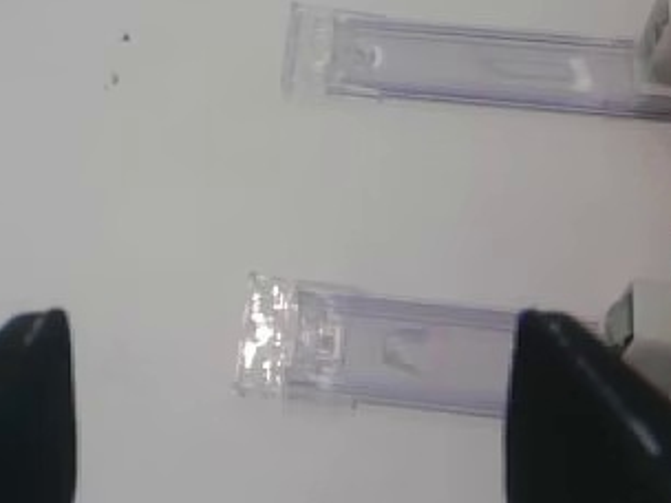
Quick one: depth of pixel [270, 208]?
36.7 centimeters

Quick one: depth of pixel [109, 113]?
38.5 centimeters

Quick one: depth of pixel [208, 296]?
35.1 centimeters

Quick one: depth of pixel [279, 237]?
36.2 centimeters

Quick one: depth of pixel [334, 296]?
35.2 centimeters

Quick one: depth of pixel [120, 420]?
33.1 centimeters

